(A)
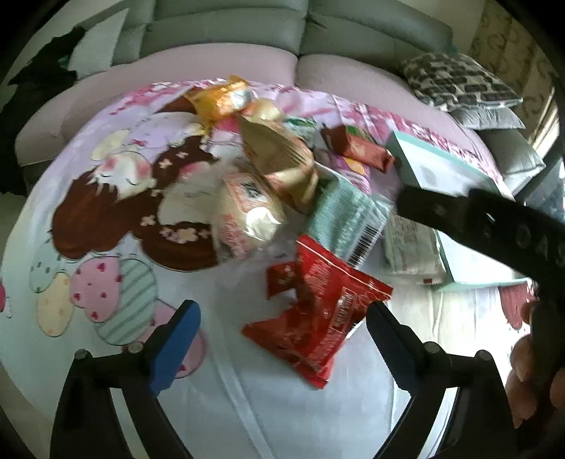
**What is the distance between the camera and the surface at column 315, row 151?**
0.223 m

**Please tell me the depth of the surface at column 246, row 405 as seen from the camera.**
0.114 m

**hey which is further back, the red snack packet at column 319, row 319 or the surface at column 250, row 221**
the surface at column 250, row 221

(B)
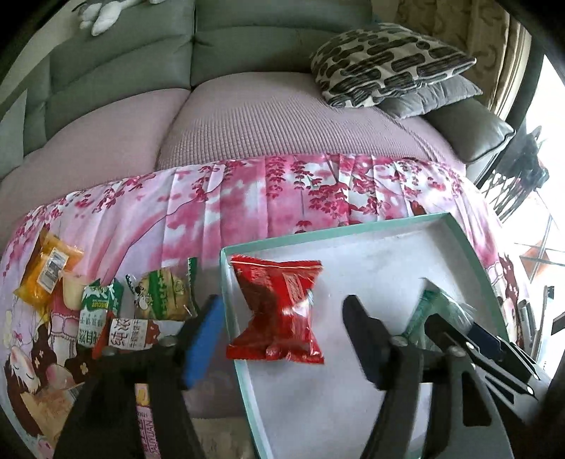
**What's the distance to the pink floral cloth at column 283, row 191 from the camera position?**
0.254 m

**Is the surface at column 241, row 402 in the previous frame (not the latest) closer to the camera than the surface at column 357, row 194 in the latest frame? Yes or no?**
yes

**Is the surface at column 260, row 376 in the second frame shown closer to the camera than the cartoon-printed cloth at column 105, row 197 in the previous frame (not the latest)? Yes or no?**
yes

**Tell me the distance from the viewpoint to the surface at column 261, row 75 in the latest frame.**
0.544 m

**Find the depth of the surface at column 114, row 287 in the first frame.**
0.136 m

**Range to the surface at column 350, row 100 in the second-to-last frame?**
0.383 m

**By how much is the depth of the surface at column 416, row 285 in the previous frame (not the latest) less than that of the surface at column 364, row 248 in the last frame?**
0.043 m

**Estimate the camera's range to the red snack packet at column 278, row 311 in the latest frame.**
0.131 m

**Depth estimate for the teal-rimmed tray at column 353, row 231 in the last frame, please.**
0.207 m

